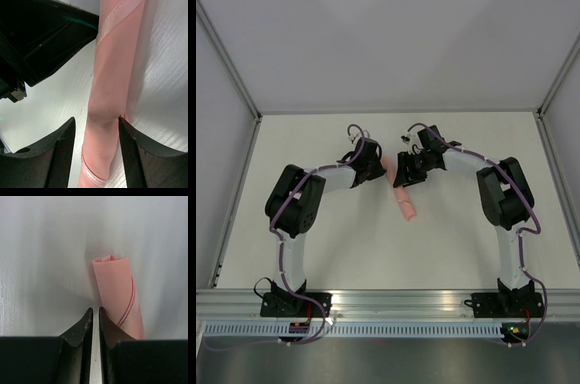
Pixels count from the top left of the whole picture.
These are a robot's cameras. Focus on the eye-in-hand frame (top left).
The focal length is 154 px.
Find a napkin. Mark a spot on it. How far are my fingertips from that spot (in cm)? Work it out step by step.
Where the fingertips would meet: at (96, 115), depth ≈ 14.9 cm
Napkin: at (109, 102), depth ≈ 14.3 cm
Ahead = object depth − fingertip depth = 14.3 − 14.9 = -0.6 cm
Right of the fingertips ≈ 1.2 cm
Down from the fingertips ≈ -1.4 cm
Total distance = √(ahead² + right² + down²) = √((-0.6)² + 1.2² + (-1.4)²) = 1.9 cm
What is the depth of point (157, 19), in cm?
12.2
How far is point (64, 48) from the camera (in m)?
0.129
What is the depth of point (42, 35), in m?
0.115
